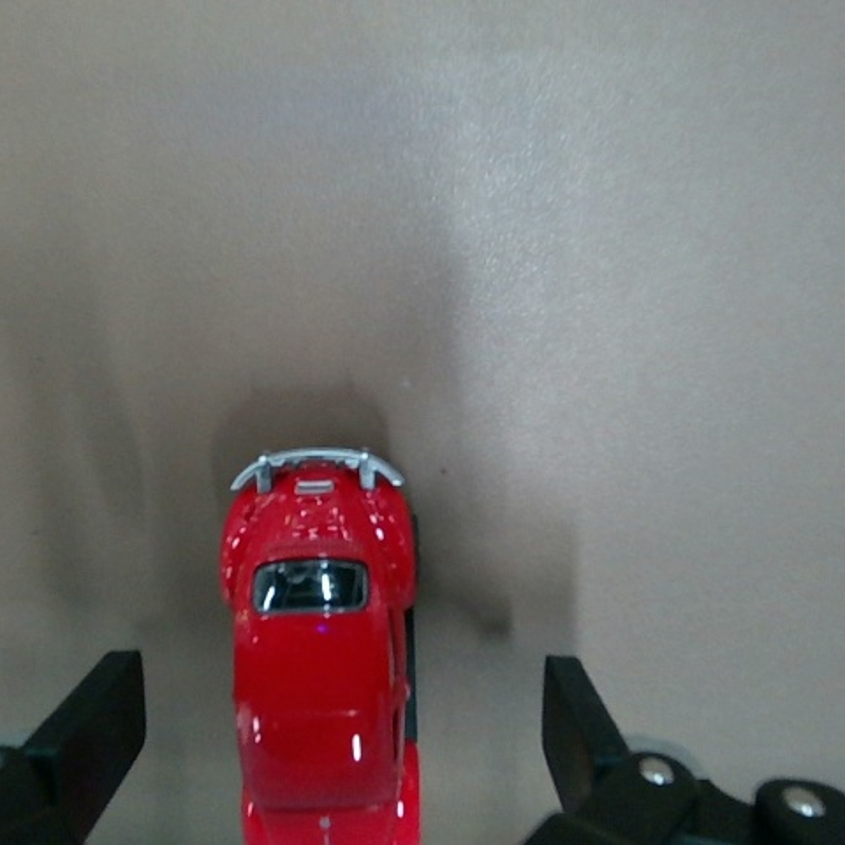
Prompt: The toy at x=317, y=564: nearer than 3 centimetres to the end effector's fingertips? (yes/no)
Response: No.

